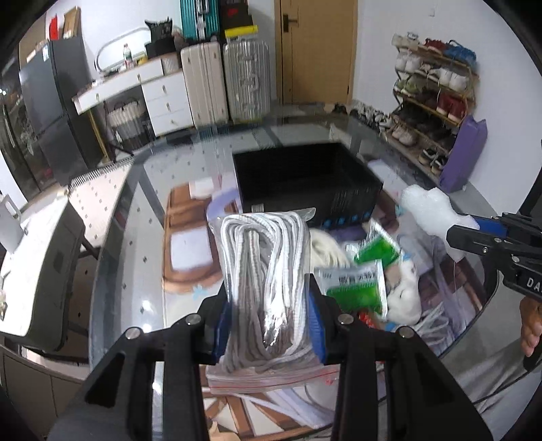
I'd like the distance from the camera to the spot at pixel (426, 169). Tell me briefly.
The spot at pixel (426, 169) sits 116 centimetres from the camera.
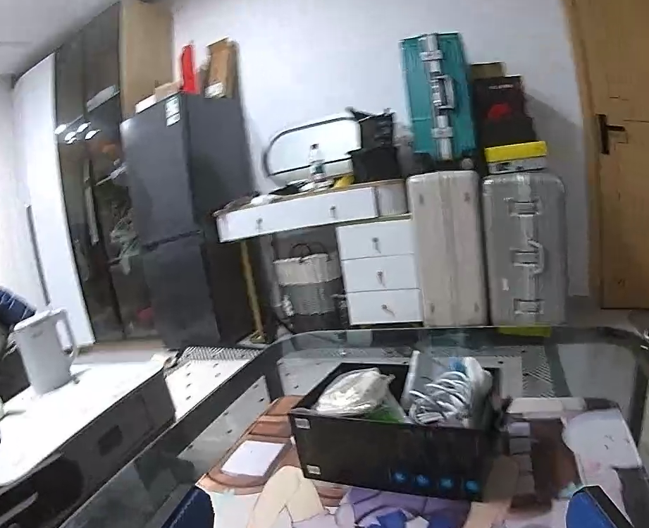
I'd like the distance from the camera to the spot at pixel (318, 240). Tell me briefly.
The spot at pixel (318, 240) sits 241 centimetres from the camera.
